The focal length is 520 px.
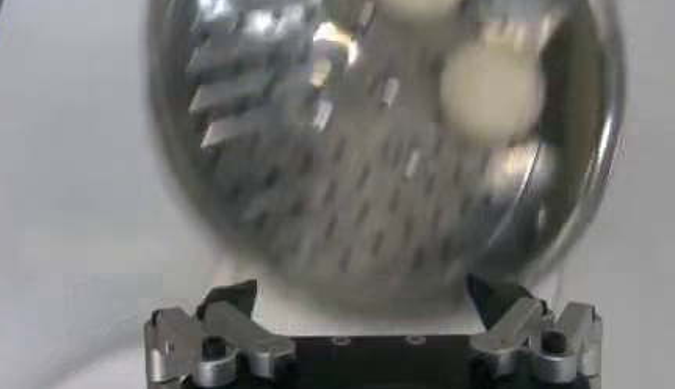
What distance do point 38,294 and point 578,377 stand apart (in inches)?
16.21

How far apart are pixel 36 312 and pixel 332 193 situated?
10.57 inches

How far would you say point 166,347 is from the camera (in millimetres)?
163

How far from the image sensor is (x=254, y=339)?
0.160 m

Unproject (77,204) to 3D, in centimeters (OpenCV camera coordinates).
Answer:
(-21.5, 0.8, 42.8)

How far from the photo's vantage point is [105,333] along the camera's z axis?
435mm

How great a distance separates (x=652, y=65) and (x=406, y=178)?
367 mm

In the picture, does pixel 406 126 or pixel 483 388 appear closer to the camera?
pixel 483 388

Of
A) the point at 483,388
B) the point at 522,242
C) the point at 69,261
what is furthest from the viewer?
the point at 69,261

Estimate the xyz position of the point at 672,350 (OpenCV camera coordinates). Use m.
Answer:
(0.308, 0.143, 0.475)

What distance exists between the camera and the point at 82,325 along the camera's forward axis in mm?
429

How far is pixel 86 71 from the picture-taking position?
1.408 ft

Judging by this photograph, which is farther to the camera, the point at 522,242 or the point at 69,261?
the point at 69,261

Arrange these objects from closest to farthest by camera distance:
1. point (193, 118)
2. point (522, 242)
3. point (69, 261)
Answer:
point (193, 118)
point (522, 242)
point (69, 261)

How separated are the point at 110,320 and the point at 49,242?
81 millimetres

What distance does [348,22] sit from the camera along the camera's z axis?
348mm

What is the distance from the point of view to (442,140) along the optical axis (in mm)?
372

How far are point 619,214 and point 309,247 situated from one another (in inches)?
14.48

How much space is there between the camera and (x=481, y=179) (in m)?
0.382

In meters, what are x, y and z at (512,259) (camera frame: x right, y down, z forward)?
(0.114, 0.042, 0.336)

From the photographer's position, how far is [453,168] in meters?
0.375

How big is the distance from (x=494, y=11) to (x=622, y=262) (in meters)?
0.301

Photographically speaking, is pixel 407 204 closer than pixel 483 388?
No
